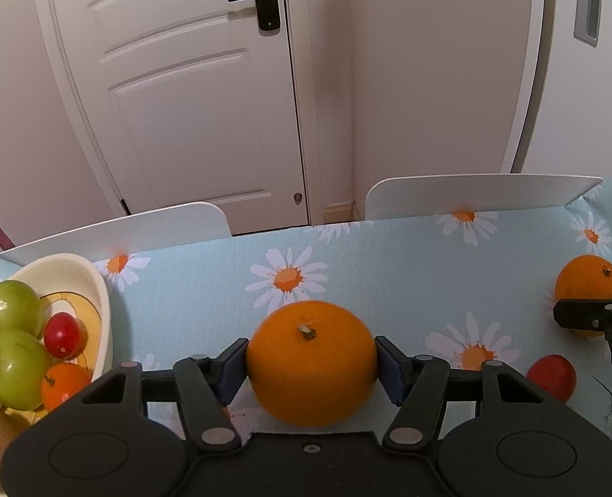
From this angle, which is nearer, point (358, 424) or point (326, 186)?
point (358, 424)

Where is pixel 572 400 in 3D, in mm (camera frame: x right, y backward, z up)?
(161, -124, -87)

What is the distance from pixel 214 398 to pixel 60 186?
114.3 centimetres

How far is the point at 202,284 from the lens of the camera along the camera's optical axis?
0.212 m

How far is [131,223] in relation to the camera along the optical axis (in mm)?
220

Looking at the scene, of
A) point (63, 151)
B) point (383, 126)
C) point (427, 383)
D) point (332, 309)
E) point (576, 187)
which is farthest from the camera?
point (63, 151)

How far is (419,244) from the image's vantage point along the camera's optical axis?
22.1 cm

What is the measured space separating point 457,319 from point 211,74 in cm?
101.3

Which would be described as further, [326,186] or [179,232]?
[326,186]

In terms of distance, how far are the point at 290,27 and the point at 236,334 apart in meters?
0.958

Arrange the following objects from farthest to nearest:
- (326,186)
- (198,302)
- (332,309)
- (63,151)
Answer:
(326,186) → (63,151) → (198,302) → (332,309)

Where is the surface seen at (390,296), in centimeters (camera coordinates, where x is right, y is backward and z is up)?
(5.2, -19.2, -3.0)

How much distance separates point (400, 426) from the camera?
0.200ft

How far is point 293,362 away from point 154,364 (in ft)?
0.354

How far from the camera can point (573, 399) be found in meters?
0.124

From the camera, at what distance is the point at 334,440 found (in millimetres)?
58

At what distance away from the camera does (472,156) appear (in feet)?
1.190

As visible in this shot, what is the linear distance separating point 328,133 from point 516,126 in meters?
0.879

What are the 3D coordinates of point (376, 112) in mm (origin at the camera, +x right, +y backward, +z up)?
(182, -767, 357)

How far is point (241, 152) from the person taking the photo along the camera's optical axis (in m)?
1.102

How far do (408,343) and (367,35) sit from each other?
80.0cm

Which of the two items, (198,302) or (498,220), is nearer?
(198,302)

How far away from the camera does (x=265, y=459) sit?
0.052 m
